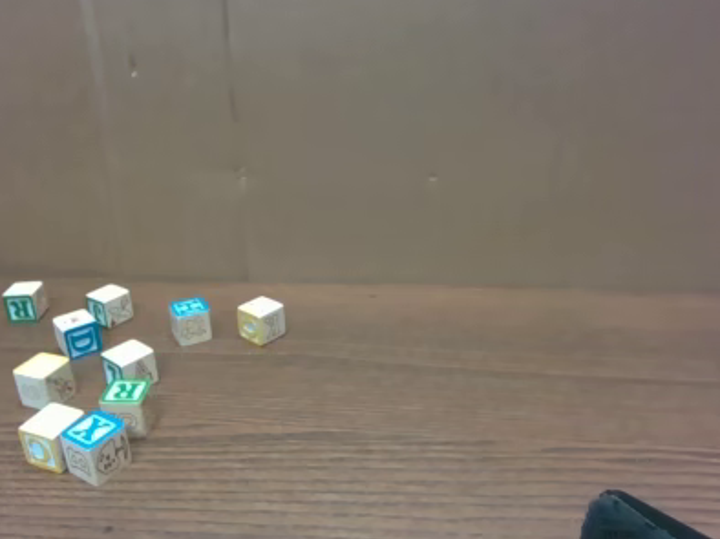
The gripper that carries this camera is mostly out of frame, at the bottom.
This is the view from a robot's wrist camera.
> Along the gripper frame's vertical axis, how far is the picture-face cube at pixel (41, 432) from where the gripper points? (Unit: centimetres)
For the arm to point straight at the picture-face cube at pixel (41, 432), its up/down shift in the gripper frame is 15.9 cm down.
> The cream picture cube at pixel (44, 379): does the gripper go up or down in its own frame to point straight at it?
In the gripper's frame, pointing straight at the cream picture cube at pixel (44, 379) requires the gripper to move down.
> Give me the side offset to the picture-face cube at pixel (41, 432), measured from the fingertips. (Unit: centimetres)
I need to move sideways to line up with the picture-face cube at pixel (41, 432), and the move is 16.7 cm to the left.
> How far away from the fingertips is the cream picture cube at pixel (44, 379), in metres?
The distance separating the cream picture cube at pixel (44, 379) from the fingertips is 0.388 m.
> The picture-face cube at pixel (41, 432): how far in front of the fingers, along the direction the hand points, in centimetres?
The remaining forward travel before the fingers are even with the picture-face cube at pixel (41, 432) is 23.4 cm.
